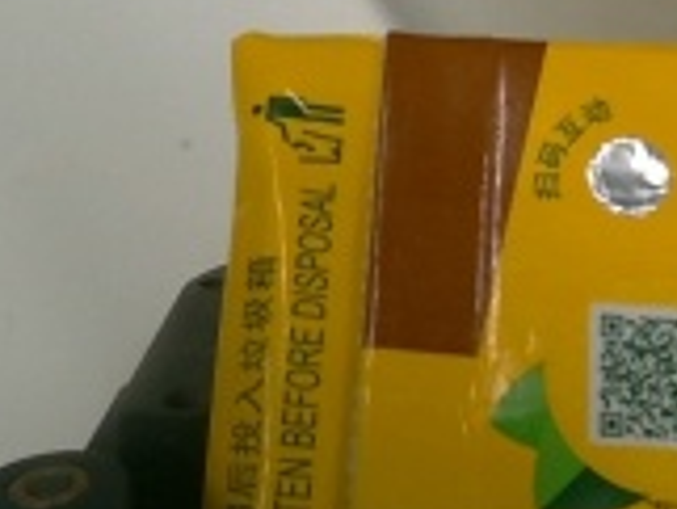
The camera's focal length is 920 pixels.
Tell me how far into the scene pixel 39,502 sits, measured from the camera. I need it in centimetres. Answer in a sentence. It's 7.1 cm away.
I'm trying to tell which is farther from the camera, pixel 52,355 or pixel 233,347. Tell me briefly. pixel 52,355
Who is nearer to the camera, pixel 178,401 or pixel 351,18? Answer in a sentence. It's pixel 178,401.
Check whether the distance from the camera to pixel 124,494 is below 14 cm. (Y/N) Y
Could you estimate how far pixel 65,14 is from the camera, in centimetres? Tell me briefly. 19.5 cm, roughly.
